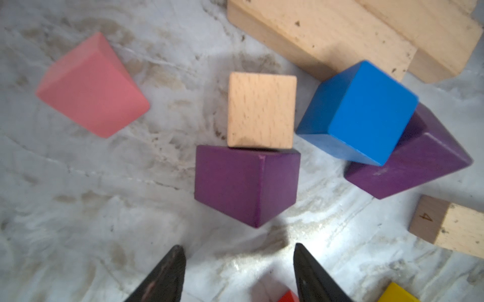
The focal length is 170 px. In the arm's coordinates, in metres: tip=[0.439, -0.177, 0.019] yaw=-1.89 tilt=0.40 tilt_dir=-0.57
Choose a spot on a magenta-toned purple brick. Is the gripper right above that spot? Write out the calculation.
Magenta-toned purple brick: at (427, 155)
Spot straight below the gripper: (239, 251)
Gap right in the picture: about 0.079 m
Gap up in the picture: about 0.052 m
Picture right, in the arm's axes = (cos(yaw), sin(yaw)) = (cos(-1.89), sin(-1.89)) = (-0.314, -0.949)
Picture up, in the arm's axes = (-sin(yaw), cos(yaw)) = (0.949, -0.314)
Move = gap right * picture right + gap up * picture up = 0.079 * (-0.314, -0.949) + 0.052 * (0.949, -0.314) = (0.025, -0.091) m
Goal = tip + move = (0.439, -0.177) + (0.025, -0.091) = (0.464, -0.268) m
Distance to move = sqrt(0.025^2 + (-0.091)^2) = 0.094 m
Lined up (within 0.02 m)? 0.094 >= 0.02, so no
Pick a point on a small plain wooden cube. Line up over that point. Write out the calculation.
Small plain wooden cube: at (261, 95)
Spot straight below the gripper: (239, 251)
Gap right in the picture: about 0.007 m
Gap up in the picture: about 0.076 m
Picture right, in the arm's axes = (cos(yaw), sin(yaw)) = (cos(-1.89), sin(-1.89)) = (-0.314, -0.949)
Picture up, in the arm's axes = (-sin(yaw), cos(yaw)) = (0.949, -0.314)
Move = gap right * picture right + gap up * picture up = 0.007 * (-0.314, -0.949) + 0.076 * (0.949, -0.314) = (0.070, -0.031) m
Goal = tip + move = (0.439, -0.177) + (0.070, -0.031) = (0.509, -0.208) m
Distance to move = sqrt(0.070^2 + (-0.031)^2) = 0.077 m
Lined up before moving (within 0.02 m)? 0.077 >= 0.02, so no
